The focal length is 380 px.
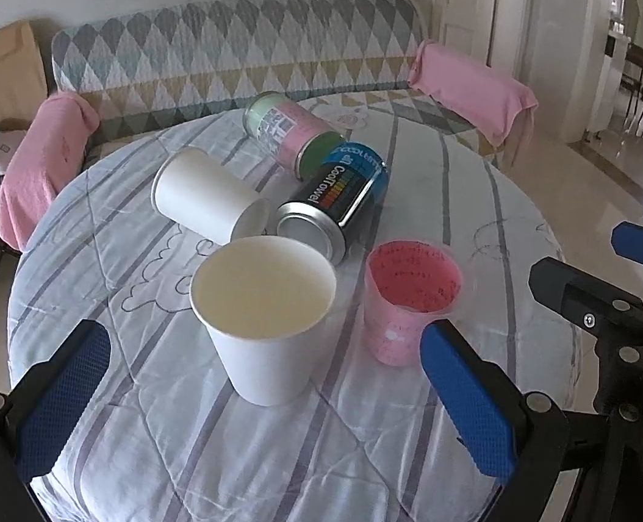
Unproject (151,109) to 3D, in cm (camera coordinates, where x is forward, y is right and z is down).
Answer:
(117.4, -60.4, -54.1)

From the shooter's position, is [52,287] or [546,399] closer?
[546,399]

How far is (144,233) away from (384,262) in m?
0.22

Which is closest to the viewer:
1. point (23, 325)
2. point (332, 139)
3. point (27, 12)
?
point (23, 325)

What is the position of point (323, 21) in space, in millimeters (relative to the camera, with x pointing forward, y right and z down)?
(1278, 39, -941)

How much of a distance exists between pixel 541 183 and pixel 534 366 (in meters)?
1.94

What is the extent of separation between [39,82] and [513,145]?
1847 millimetres

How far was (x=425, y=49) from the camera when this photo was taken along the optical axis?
56.90 inches

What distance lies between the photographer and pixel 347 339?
0.26 meters

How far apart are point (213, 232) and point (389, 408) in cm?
18.8

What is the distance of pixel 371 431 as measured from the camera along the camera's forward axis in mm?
213

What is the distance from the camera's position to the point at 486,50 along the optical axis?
228.2 cm

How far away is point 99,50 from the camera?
1.00 metres

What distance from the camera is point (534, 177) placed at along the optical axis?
1836 mm

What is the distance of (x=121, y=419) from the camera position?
0.20m

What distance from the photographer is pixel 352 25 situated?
4.356 feet

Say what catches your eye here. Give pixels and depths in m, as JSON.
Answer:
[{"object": "counter", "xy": [209, 484], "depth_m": 0.181}, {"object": "upright paper cup", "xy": [264, 319], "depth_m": 0.167}]

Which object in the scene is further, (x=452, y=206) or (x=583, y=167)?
(x=583, y=167)
